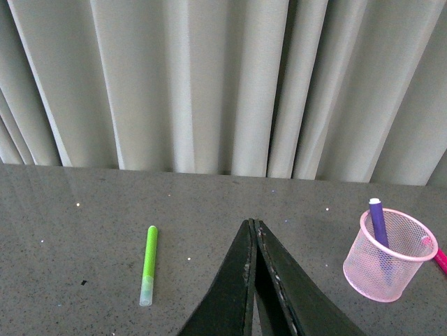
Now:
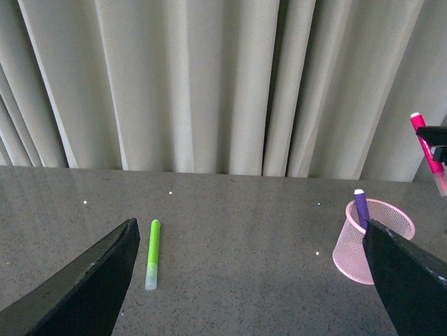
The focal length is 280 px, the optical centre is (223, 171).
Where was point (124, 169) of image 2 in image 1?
[121, 168]
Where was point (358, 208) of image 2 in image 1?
[374, 219]
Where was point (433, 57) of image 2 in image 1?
out of view
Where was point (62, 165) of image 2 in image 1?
[55, 163]
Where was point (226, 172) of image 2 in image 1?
[229, 172]
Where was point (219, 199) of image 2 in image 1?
[221, 203]
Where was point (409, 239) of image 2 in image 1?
[432, 257]
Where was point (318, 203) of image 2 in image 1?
[327, 208]
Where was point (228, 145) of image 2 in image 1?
[231, 144]
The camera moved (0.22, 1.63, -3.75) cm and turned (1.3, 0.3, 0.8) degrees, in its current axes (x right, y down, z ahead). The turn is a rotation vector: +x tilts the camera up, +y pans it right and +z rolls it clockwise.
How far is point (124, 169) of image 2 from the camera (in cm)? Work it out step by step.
Match in image 1: (121, 168)
Lens distortion: small
Without the rotation = (121, 168) rotated by (-1.3, -0.3, -0.8) degrees = (119, 176)
Parallax in y = 176 − 169 = 7 px, too small to triangulate
Estimated depth ≈ 66.0 cm
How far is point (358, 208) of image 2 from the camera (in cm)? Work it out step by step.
Match in image 1: (374, 219)
Lens distortion: small
Without the rotation = (374, 219) rotated by (-1.3, -0.3, -0.8) degrees = (373, 223)
Parallax in x = 373 − 358 = 15 px
Pixels from centre = 373 − 223 = 150 px
Depth = (focal length × move right − pixels from centre × move ahead) ÷ parallax = (280 × 0.22 − 150 × (-3.75)) ÷ 15 = (61.6 − (-562.5)) ÷ 15 = 624.1 ÷ 15 = 41.6 cm
